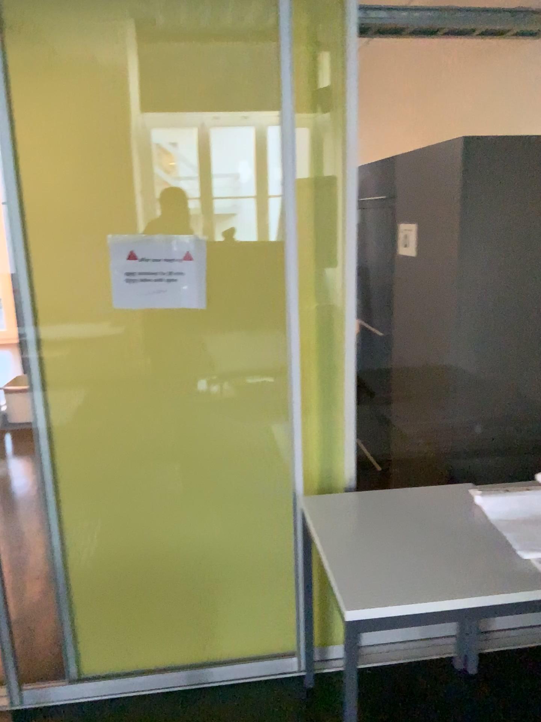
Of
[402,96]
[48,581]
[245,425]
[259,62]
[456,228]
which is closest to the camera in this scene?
[259,62]

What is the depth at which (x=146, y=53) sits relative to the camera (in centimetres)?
174

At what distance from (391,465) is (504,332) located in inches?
37.8

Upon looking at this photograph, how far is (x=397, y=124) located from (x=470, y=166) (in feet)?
7.78

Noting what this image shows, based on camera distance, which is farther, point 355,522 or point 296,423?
point 296,423

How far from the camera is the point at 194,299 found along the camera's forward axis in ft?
6.25

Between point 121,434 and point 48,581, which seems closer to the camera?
point 121,434

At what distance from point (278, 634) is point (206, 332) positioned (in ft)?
3.87

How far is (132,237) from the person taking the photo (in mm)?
1845

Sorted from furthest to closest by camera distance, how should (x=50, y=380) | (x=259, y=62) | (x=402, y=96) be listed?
1. (x=402, y=96)
2. (x=50, y=380)
3. (x=259, y=62)

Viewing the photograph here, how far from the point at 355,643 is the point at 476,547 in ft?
1.53

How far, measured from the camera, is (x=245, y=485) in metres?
2.09

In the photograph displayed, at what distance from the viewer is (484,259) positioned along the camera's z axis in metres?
2.19

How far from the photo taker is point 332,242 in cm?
195

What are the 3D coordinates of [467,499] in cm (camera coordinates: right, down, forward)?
(63, 46, 190)

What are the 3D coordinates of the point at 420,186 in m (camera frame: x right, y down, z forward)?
(0.62, -0.68, 2.47)

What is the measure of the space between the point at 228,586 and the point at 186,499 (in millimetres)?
382

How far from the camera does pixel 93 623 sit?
83.9 inches

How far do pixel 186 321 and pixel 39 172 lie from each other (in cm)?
62

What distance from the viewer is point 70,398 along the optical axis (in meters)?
1.94

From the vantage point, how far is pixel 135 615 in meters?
2.15

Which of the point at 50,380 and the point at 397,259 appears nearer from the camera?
the point at 50,380

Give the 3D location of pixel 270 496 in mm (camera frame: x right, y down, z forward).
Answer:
(4, 503, 2117)
